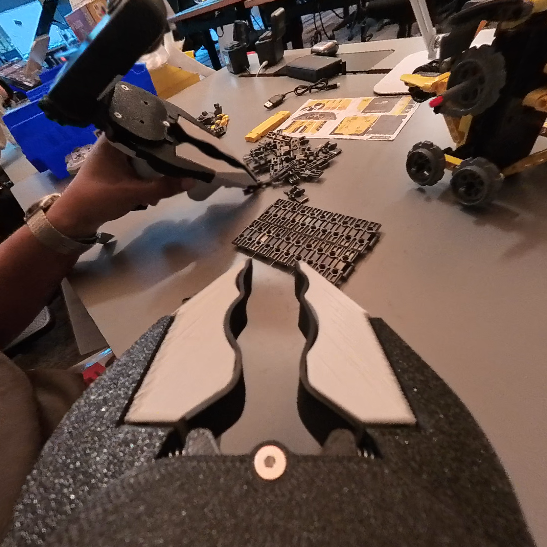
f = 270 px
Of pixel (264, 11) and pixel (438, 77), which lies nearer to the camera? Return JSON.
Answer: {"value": "pixel (438, 77)"}
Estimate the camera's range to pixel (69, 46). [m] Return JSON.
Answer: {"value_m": 3.15}
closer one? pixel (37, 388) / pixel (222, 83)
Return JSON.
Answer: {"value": "pixel (37, 388)"}
